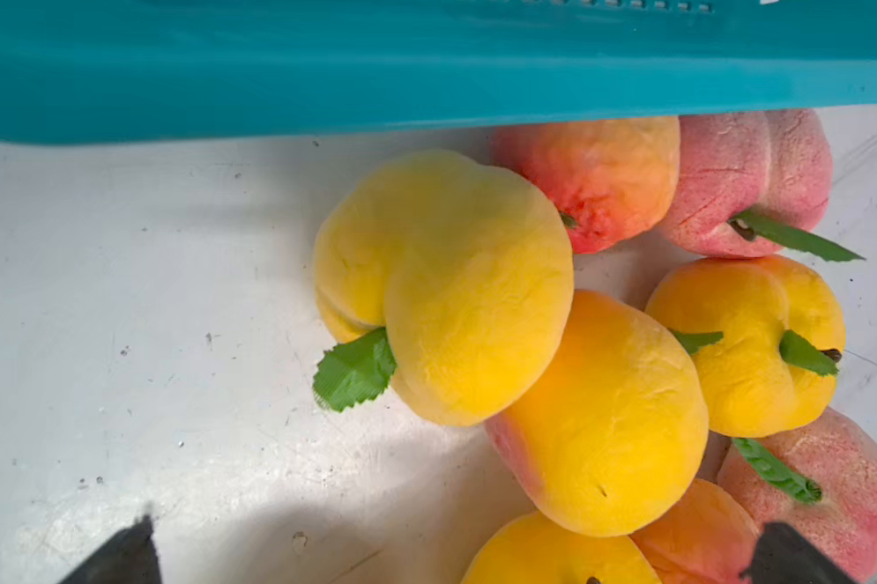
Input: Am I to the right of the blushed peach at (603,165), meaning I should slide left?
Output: no
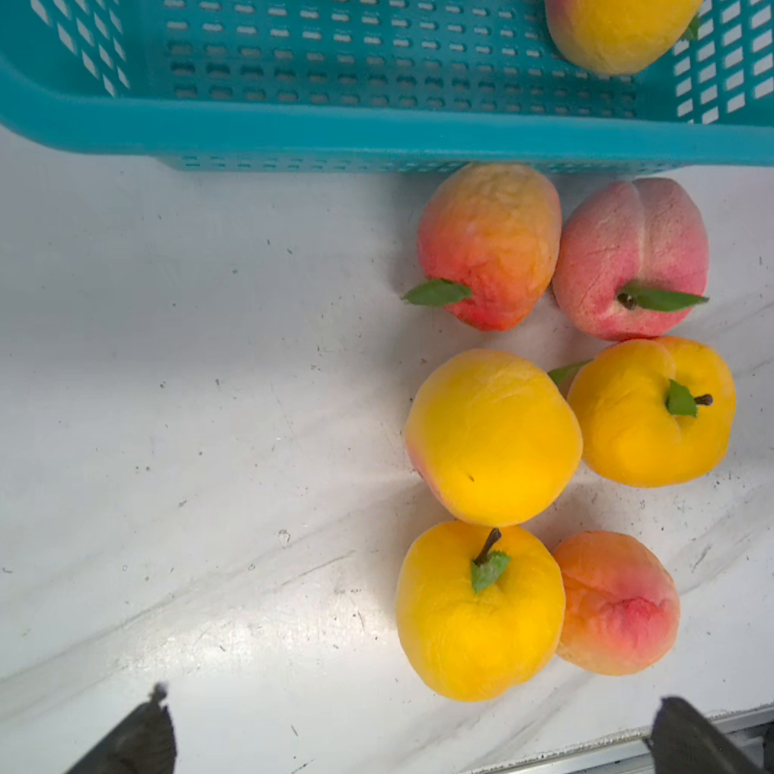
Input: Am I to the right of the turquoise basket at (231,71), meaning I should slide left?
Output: yes
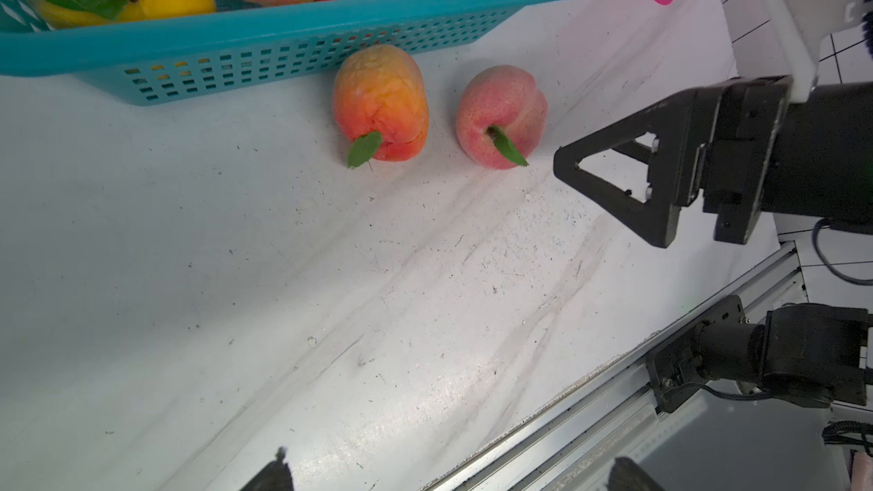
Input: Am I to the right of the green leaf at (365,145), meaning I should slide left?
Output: yes
